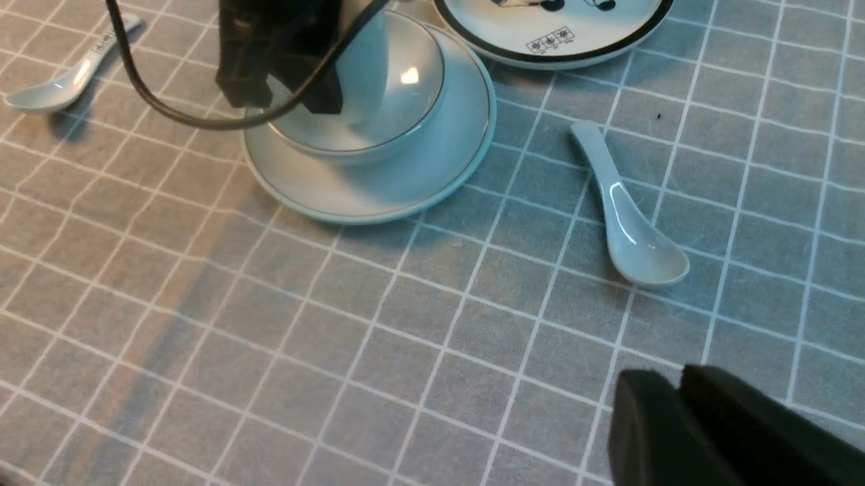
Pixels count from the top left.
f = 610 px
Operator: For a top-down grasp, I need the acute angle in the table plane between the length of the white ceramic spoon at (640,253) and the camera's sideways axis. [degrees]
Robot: Roughly 68 degrees.
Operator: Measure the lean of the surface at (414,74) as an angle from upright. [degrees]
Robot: Roughly 80 degrees.
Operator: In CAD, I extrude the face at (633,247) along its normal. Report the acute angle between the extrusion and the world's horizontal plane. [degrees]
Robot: Roughly 71 degrees.
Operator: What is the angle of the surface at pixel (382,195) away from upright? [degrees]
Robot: Roughly 77 degrees.
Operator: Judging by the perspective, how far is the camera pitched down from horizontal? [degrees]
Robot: Roughly 63 degrees.
